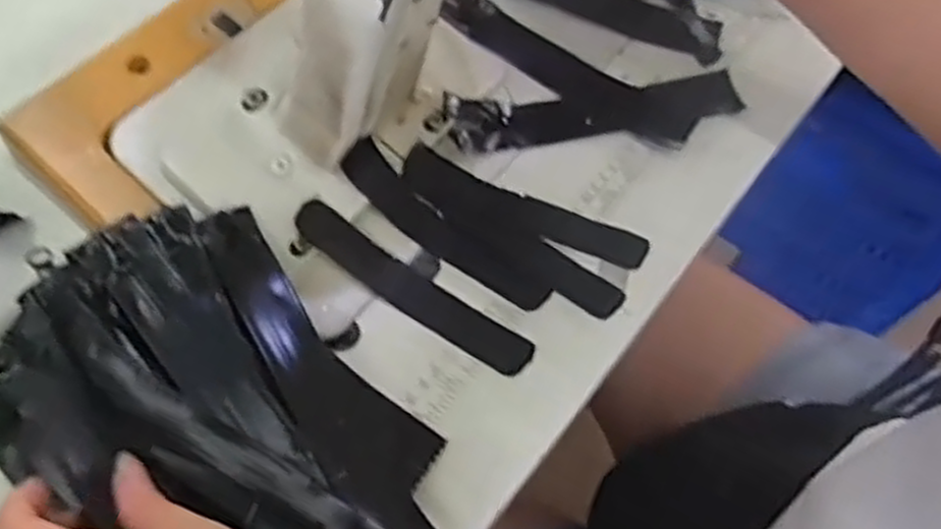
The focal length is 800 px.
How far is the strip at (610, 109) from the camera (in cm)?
49.6
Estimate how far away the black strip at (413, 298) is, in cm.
43.1
